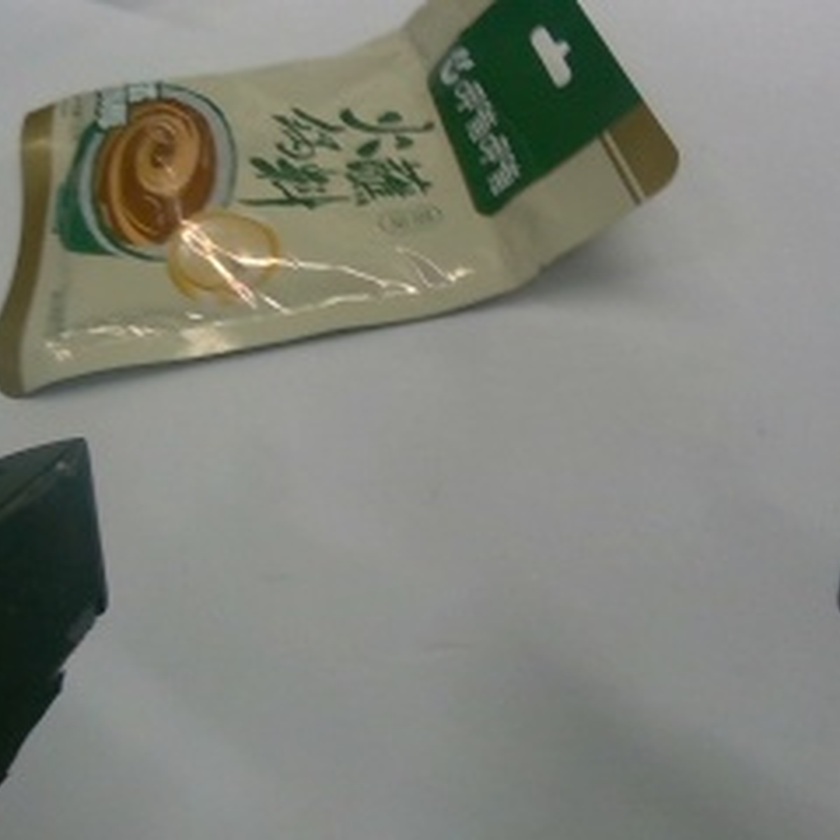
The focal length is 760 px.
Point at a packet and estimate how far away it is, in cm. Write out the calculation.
Pixel: (299, 201)
Edges: (14, 269), (643, 101)
Span in the image = sqrt((643 - 14)^2 + (269 - 101)^2) = 651 px
True span ≈ 17.7 cm
Distance = focal length * true span / span in the image = 760 * 17.7 / 651 = 20.7 cm
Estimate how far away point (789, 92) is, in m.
0.24
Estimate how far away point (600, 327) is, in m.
0.19
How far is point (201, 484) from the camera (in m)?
0.17
